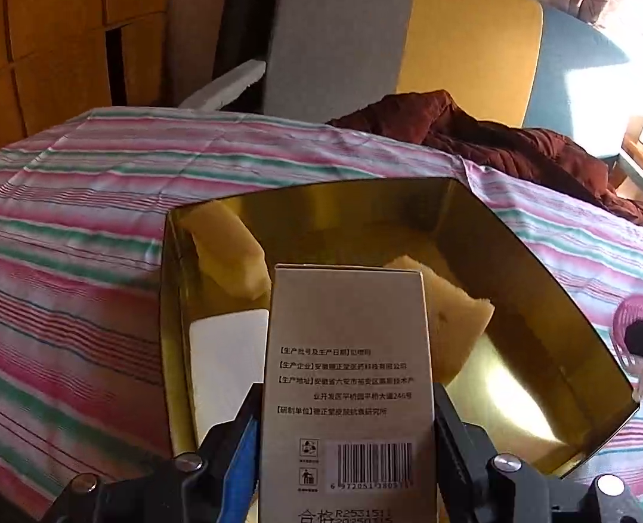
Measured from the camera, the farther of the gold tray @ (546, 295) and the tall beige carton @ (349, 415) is the gold tray.
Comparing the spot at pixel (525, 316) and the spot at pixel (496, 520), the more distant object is the spot at pixel (525, 316).
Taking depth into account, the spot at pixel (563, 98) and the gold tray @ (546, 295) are 94.3 centimeters apart.
